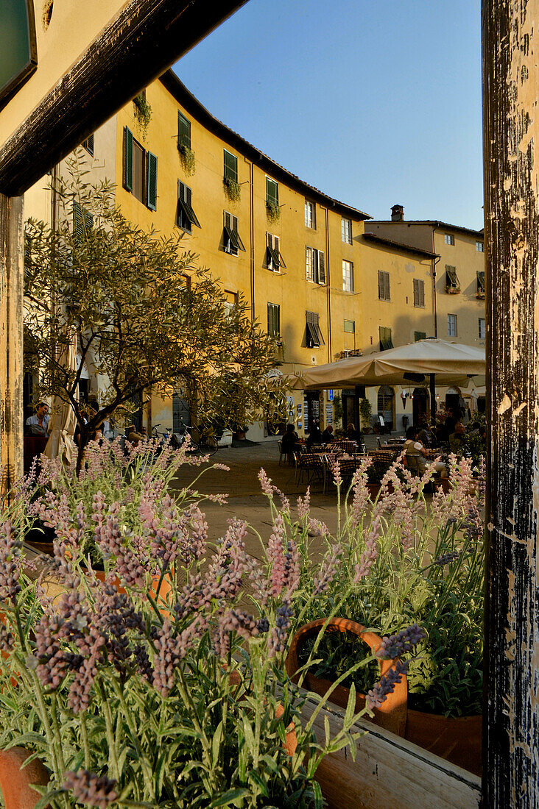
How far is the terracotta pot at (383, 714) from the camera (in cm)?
133.6
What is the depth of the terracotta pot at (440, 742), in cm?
131.2
